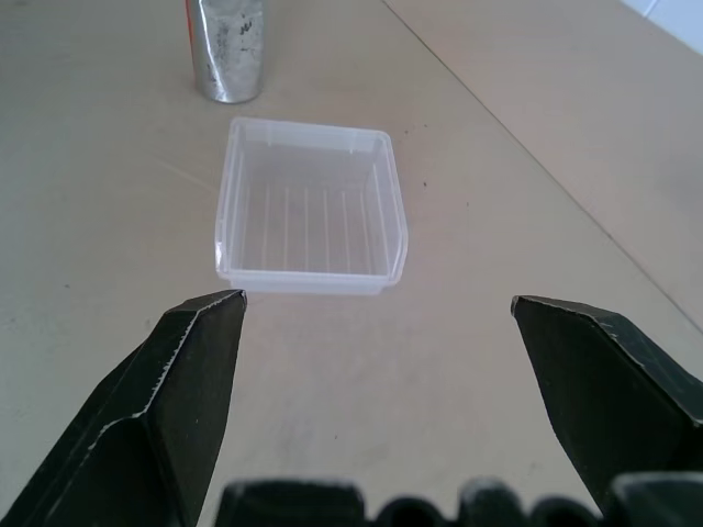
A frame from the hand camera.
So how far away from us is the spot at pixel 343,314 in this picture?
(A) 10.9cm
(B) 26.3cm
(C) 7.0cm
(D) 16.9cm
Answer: (B) 26.3cm
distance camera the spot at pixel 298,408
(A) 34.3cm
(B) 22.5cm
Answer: (B) 22.5cm
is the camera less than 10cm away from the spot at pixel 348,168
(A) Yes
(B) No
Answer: (B) No
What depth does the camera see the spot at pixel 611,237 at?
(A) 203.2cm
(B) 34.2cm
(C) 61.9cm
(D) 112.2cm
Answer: (B) 34.2cm
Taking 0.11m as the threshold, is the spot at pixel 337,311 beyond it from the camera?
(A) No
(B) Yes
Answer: (B) Yes
